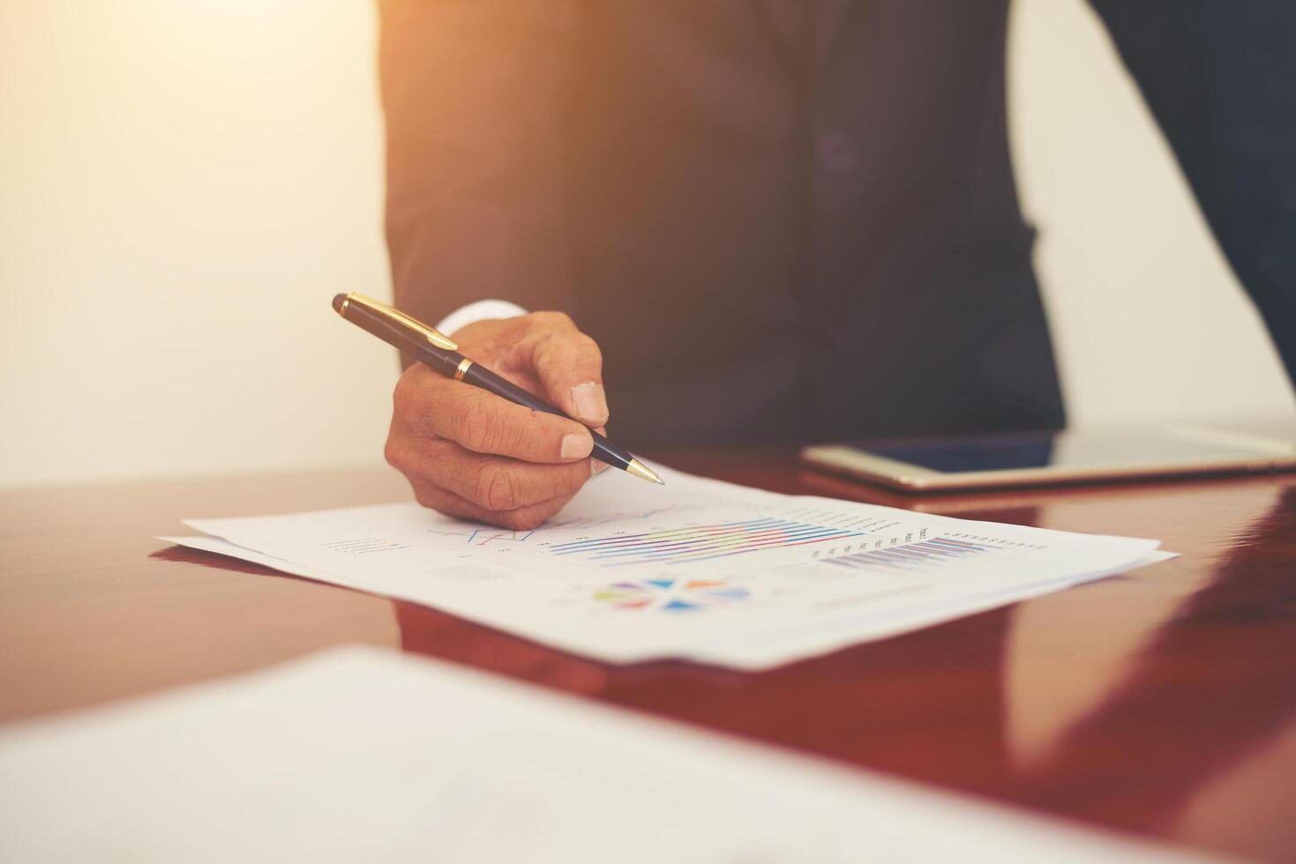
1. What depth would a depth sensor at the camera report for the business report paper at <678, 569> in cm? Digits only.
37.2
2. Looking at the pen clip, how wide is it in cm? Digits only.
0.4
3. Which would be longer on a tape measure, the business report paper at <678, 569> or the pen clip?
business report paper
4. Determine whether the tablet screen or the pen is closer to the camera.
pen
